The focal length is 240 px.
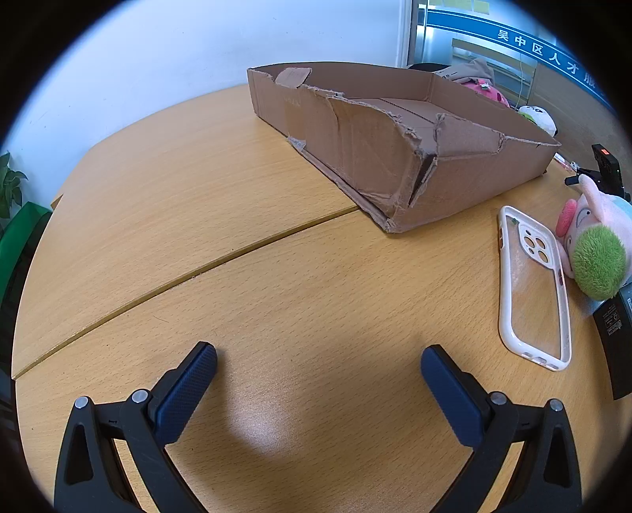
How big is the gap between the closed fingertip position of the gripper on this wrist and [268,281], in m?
0.045

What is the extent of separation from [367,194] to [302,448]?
0.165 meters

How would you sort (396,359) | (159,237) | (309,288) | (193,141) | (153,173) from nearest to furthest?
(396,359)
(309,288)
(159,237)
(153,173)
(193,141)

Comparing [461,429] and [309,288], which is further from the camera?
[309,288]

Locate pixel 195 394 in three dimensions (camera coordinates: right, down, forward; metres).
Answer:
(-0.052, 0.052, 0.085)

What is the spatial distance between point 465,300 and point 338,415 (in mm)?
107

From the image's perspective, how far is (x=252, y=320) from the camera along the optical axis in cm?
13.3

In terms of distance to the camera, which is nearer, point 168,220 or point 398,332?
point 398,332

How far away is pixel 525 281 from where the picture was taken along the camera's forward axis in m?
0.144

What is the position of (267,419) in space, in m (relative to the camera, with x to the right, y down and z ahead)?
(-0.024, 0.071, 0.102)

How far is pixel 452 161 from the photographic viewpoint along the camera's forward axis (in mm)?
112

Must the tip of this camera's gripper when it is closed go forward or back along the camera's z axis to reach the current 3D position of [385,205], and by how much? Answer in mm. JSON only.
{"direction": "forward", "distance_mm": 24}

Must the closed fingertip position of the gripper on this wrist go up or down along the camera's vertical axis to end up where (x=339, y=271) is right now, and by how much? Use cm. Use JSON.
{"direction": "up", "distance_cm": 3.6}

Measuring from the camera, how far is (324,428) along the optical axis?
0.099m

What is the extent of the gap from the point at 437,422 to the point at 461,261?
114 millimetres

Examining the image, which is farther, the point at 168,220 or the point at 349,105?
the point at 168,220

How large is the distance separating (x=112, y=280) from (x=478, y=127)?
28.0cm

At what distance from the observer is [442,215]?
16.7 cm

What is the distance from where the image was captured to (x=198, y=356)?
95 mm

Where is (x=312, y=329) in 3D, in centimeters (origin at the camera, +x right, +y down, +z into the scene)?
(-0.2, 3.1, 13.0)

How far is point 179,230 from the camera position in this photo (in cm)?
17.6

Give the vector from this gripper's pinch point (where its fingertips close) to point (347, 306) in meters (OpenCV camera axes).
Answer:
(0.018, -0.016, 0.007)

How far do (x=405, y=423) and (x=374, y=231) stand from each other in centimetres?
13.0

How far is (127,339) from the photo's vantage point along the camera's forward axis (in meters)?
0.121

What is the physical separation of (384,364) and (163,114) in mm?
801

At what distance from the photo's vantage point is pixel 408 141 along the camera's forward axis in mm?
108

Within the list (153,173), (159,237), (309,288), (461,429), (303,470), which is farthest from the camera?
(153,173)
